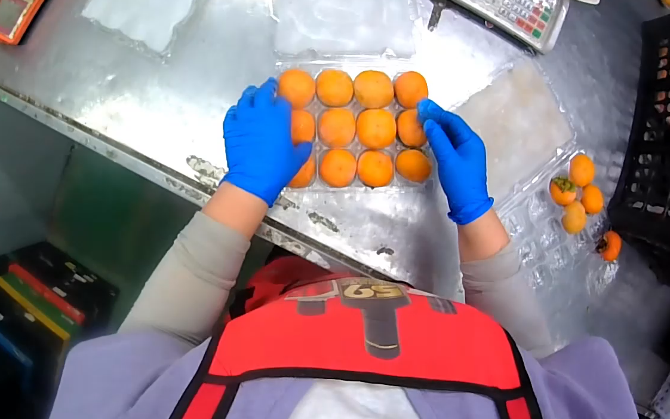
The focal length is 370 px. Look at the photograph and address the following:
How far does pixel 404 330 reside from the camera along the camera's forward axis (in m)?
0.253

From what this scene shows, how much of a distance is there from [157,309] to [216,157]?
24.2 centimetres

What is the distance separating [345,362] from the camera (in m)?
0.217

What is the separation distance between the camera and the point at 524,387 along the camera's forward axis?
0.686 ft

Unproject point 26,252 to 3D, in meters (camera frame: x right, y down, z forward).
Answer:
(-1.189, 0.173, 1.058)

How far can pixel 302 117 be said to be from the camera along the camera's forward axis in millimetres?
465

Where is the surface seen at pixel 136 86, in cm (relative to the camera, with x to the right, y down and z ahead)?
(-28.8, -18.7, 47.0)

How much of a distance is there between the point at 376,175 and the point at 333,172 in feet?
0.197

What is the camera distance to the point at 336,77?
1.547ft

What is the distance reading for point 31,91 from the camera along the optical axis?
0.455 meters

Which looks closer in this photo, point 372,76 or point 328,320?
point 328,320

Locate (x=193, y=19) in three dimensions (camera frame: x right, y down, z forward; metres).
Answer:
(-0.194, -0.283, 0.460)

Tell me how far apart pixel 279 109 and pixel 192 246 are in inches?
7.38

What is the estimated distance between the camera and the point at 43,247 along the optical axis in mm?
1155

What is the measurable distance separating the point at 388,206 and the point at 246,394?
37.8 cm

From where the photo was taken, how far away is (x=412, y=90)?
47.0 cm

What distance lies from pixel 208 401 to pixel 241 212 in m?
0.207

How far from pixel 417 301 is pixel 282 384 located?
5.29 inches

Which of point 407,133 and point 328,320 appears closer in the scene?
point 328,320

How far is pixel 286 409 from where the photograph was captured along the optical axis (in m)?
0.193
